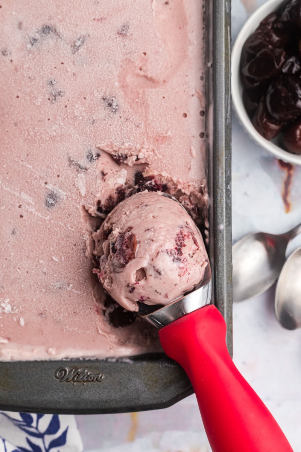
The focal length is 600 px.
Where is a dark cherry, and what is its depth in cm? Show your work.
Position in the image: (265, 64)
Opposite edges: (245, 75), (285, 52)
Apparent span = √((285 − 245)² + (75 − 52)²) = 46 px
Real span ≈ 2.1 cm
Depth = focal length × real span ÷ apparent span = 600 × 2.1 ÷ 46 = 27.4 cm
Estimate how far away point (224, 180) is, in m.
0.254
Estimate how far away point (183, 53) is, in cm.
26.2
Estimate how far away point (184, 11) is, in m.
0.262
